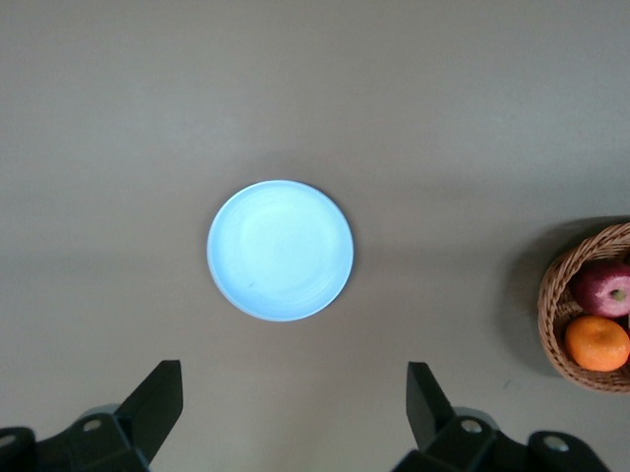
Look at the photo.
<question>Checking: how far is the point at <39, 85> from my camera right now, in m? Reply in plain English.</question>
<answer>I'd estimate 0.502 meters.</answer>
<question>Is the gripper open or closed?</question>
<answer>The gripper is open, with its two black fingers wide apart.</answer>
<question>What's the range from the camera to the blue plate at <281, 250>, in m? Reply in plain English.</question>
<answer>I'd say 0.542 meters.</answer>
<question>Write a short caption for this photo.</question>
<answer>A light blue plate sits on a plain surface near a basket of fruit, seen from above a gripper.</answer>
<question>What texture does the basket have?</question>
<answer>Woven, like wicker</answer>
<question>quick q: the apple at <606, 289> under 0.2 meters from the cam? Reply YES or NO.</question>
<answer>NO</answer>
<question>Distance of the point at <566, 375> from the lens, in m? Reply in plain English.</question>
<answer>Roughly 0.518 meters.</answer>
